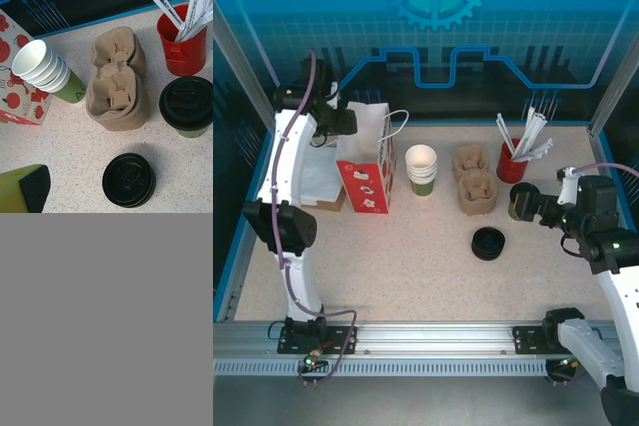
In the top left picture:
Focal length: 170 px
Compute the distance along the gripper's forward axis from the finger tips to the takeout coffee at (190, 104). (in millimeters)
156
Is the brown moulded-pulp cup carriers at (116, 88) beyond where the jaws end up after a 200mm advance along their pointing direction? Return a boolean.
True
Whether the takeout coffee at (190, 104) is to the gripper's right. Return a boolean.
True
What's the horizontal offset of the brown moulded-pulp cup carriers at (116, 88) from the tool tip in this view? (in millimeters) Positive means right.
-31
